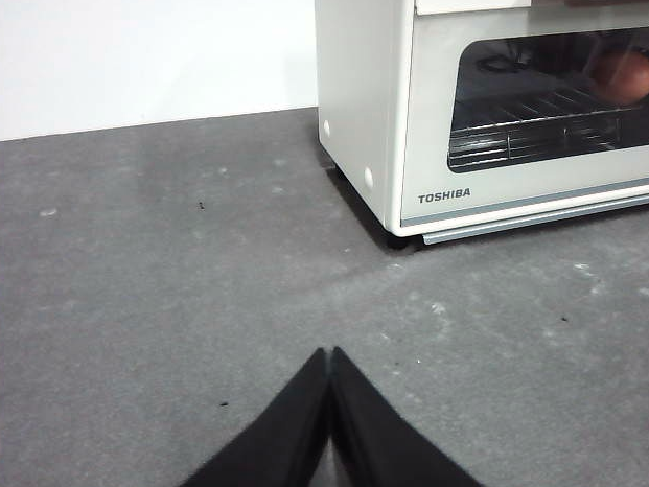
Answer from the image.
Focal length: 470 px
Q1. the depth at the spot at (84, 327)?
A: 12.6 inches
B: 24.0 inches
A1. A

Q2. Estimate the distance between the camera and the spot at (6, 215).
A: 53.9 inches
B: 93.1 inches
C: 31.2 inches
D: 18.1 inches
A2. D

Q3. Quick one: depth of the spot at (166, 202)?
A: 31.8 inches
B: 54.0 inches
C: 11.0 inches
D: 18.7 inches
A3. D

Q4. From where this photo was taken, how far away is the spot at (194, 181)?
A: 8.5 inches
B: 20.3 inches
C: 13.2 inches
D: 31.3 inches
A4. B

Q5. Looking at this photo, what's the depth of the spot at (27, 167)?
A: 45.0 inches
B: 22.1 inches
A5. B

